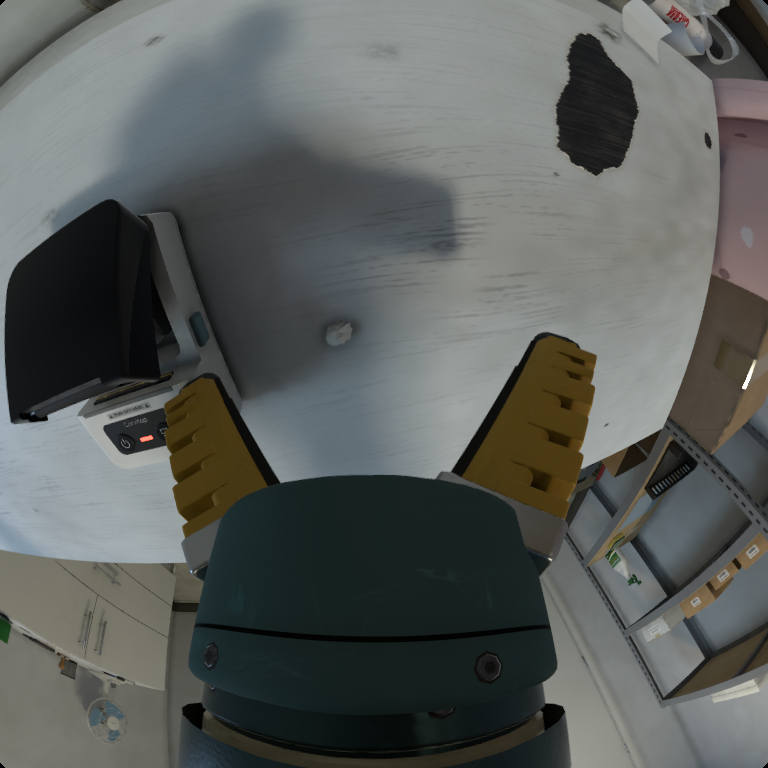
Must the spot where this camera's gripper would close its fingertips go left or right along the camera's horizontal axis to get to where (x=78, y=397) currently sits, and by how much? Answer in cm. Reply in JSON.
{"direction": "left", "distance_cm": 11.0}

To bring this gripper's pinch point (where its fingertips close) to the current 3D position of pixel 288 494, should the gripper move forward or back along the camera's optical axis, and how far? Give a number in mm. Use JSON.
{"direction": "back", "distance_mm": 73}

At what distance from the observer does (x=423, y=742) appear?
0.064 feet

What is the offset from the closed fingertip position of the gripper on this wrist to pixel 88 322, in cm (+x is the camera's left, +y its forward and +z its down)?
(9.5, -4.3, -2.1)

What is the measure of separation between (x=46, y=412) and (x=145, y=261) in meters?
0.08

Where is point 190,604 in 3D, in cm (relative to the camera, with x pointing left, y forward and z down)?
(145.9, 174.7, 166.2)

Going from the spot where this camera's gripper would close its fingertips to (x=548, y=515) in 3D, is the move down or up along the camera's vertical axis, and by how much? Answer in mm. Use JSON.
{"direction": "down", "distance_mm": 24}

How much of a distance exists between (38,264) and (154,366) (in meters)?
0.08

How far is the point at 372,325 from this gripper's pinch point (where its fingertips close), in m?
0.07

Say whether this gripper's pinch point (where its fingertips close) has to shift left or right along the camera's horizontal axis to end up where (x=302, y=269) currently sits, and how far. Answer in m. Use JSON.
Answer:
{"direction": "left", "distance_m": 0.039}

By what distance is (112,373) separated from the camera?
76 millimetres

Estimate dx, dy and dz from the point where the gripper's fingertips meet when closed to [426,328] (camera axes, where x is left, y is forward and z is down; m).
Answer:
(-0.029, 0.075, -0.034)

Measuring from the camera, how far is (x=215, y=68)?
0.09 m

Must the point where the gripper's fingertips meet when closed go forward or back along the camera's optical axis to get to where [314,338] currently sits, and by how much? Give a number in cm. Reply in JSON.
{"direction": "forward", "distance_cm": 6.3}

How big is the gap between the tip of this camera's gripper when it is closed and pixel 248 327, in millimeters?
94

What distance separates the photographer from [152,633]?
98.1 centimetres

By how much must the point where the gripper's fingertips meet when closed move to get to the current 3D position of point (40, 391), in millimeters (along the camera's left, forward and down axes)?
(124, -46, 2)

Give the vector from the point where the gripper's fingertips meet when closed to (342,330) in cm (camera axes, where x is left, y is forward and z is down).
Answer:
(1.9, 5.7, -3.0)

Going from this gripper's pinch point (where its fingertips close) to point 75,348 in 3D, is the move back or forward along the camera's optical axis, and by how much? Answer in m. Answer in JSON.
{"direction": "back", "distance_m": 0.044}

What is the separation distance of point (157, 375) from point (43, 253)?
81 mm
